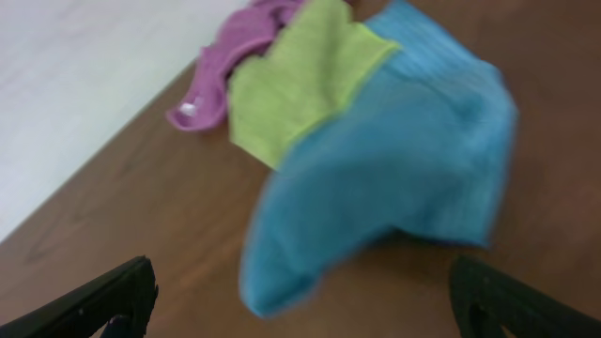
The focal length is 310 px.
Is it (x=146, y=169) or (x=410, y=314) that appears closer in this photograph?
(x=410, y=314)

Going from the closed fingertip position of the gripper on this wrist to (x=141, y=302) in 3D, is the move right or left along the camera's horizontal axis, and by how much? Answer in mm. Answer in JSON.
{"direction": "left", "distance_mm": 45}

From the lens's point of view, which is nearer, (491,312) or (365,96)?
(491,312)

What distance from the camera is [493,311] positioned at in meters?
0.07

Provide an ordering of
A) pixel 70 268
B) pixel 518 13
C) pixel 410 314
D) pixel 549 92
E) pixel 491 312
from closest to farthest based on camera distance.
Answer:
1. pixel 491 312
2. pixel 410 314
3. pixel 549 92
4. pixel 518 13
5. pixel 70 268

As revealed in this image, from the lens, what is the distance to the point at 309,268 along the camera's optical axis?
181 mm

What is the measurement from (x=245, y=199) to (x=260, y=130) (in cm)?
7.4

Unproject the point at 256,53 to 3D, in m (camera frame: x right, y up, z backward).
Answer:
(-0.047, 0.131, -0.348)

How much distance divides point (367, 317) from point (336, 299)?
2.5cm

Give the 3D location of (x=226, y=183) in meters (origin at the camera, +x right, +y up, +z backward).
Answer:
(-0.077, -0.017, -0.332)

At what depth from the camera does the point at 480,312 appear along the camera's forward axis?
81 millimetres

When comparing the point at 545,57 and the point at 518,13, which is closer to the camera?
the point at 545,57

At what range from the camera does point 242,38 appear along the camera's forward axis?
34.6cm

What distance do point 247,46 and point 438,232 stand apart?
26.9 cm

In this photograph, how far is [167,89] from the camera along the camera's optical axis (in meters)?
0.50

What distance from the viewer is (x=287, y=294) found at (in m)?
0.18

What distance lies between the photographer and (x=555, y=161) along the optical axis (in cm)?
19.6

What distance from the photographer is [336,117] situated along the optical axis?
10.26 inches

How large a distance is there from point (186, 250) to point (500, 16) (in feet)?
1.22

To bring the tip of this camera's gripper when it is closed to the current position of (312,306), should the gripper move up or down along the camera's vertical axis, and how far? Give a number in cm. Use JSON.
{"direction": "down", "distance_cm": 6.9}

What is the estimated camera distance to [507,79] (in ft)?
0.78

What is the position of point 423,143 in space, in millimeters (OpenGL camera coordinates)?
(84, 16, -203)

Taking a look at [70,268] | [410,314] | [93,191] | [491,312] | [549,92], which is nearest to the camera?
[491,312]

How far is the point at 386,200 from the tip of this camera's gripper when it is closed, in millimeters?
117

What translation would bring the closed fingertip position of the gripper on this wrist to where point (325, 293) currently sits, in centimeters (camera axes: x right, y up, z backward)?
(2.1, -5.9, -13.1)

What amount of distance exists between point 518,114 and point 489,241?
0.326 feet

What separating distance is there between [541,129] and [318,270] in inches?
7.15
